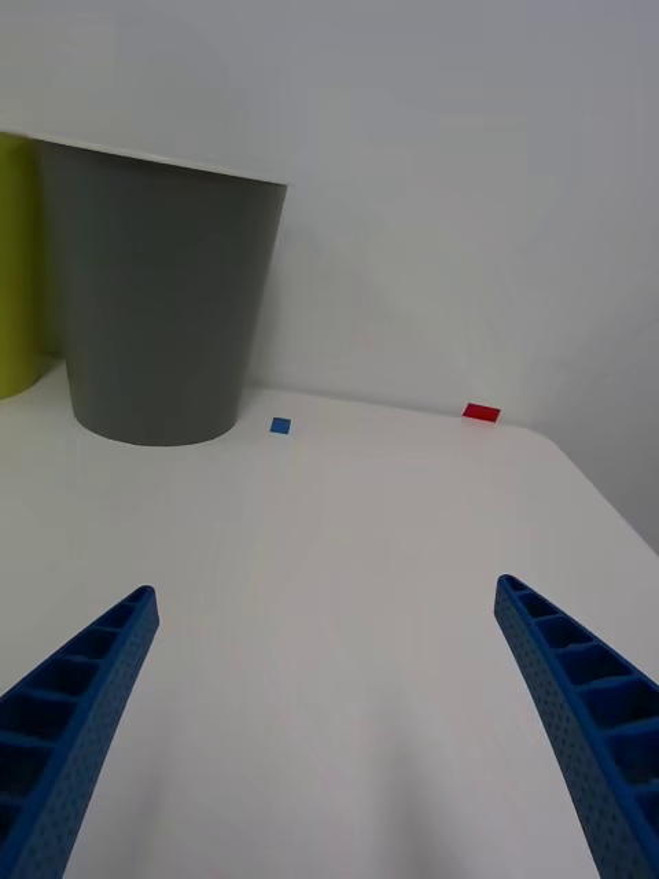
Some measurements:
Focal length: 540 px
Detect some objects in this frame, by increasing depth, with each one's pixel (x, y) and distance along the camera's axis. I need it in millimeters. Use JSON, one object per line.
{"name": "gray cup", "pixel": [162, 269], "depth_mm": 399}
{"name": "blue square sticker", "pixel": [279, 425], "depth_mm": 562}
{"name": "red sticker", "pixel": [482, 412], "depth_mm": 683}

